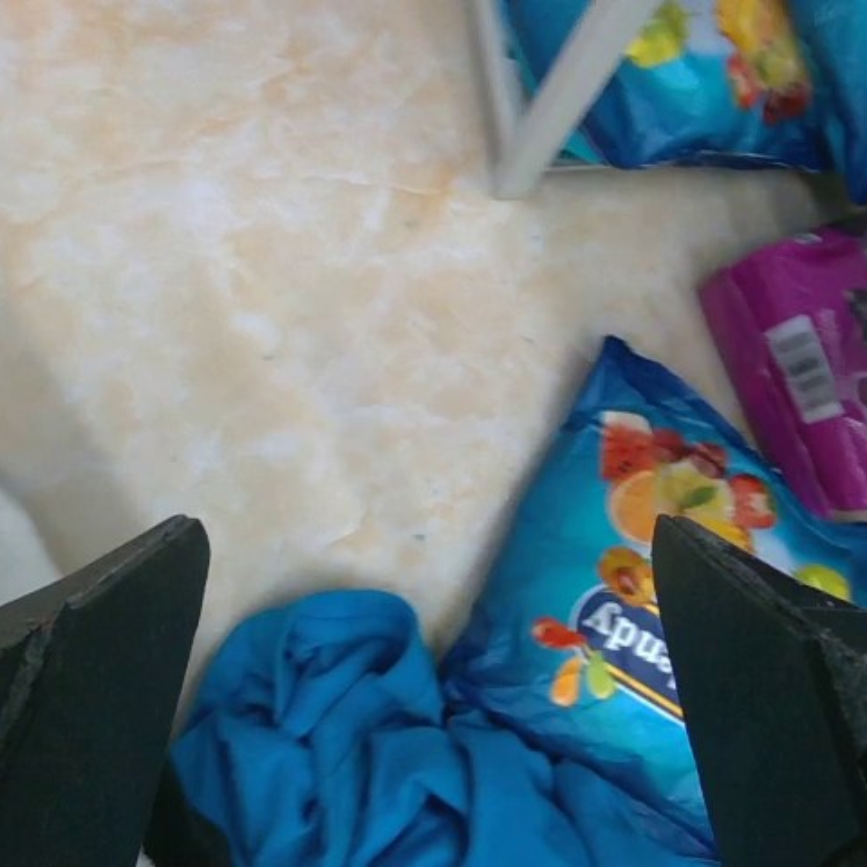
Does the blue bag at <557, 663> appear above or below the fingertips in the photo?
below
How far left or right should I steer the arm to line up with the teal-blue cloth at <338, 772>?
left: 34 mm
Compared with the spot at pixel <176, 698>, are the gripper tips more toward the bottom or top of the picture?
top
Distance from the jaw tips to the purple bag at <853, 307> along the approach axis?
197 mm
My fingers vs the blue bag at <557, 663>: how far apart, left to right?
right: 53 mm
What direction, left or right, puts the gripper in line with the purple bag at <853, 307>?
right
